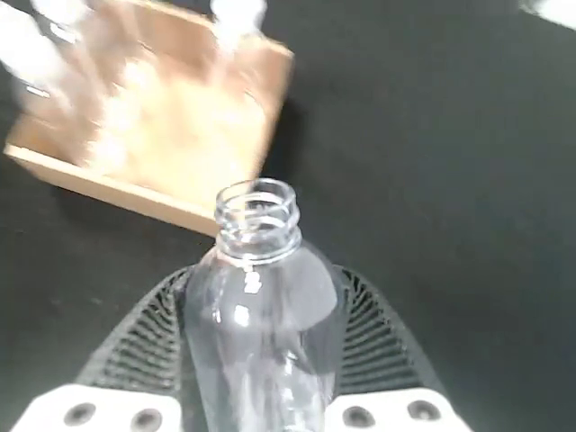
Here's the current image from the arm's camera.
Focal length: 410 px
Estimate how far from the lens the box located at 135,135 is.
[A] 7.1 cm [B] 15.2 cm [C] 70.5 cm [D] 32.7 cm
D
Estimate how far from the lens the surface at 25,397 is.
[A] 27.0 cm [B] 40.5 cm
A
Estimate how far from the lens the surface at 520,375 is.
[A] 14.3 cm [B] 30.3 cm
B
Estimate how far from the lens the surface at 489,119 is.
[A] 74.4 cm [B] 36.0 cm [C] 153.7 cm [D] 317.3 cm
B
Estimate how far from the lens the surface at 436,208 is.
[A] 50.6 cm [B] 33.4 cm
B
Estimate how far from the lens the surface at 434,192 is.
[A] 19.9 cm [B] 11.8 cm [C] 33.7 cm [D] 6.9 cm
C
Taking 70 cm as the threshold, is the surface at 562,397 beyond it from the camera?
[A] Yes [B] No
B
